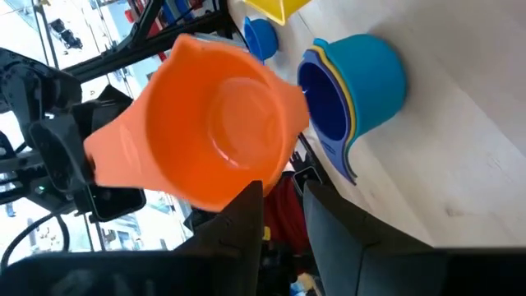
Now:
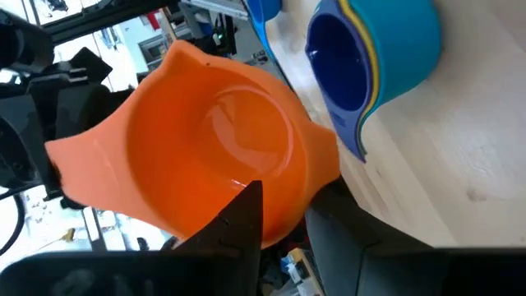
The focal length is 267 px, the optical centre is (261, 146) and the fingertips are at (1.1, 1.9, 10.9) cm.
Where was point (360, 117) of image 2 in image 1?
[344, 145]
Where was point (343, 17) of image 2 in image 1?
[323, 66]
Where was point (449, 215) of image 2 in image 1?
[436, 230]
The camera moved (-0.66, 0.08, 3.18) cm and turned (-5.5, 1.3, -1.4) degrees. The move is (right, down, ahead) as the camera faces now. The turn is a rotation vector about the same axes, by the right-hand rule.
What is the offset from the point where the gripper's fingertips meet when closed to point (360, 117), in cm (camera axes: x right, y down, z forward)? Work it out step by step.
Match in image 1: (344, 145)
Lens distortion: small
Corrected for the turn = (344, 145) rotated by (5.5, -1.3, 1.4) degrees = (338, 121)
Disparity in x = 338 - 360 = -22 px
Pixels from centre = 338 - 261 = 77 px
Depth = (focal length * move right - pixels from centre * move ahead) / disparity = (267 * (-0.66) - 77 * 3.18) / (-22) = (-176.22 - 244.86) / (-22) = -421.08 / (-22) = 19.1 cm
Right of the camera = (x - centre x) * depth / focal length = (360 - 261) * 19.1 / 267 = 7.1 cm
Down from the camera = (y - centre y) * depth / focal length = (117 - 146) * 19.1 / 267 = -2.1 cm
From the fingertips = (right, down, depth) - fingertips = (7.1, -2.1, 19.1) - (1.1, 1.9, 10.9) = (6.0, -4.0, 8.2) cm
Between the fingers? no
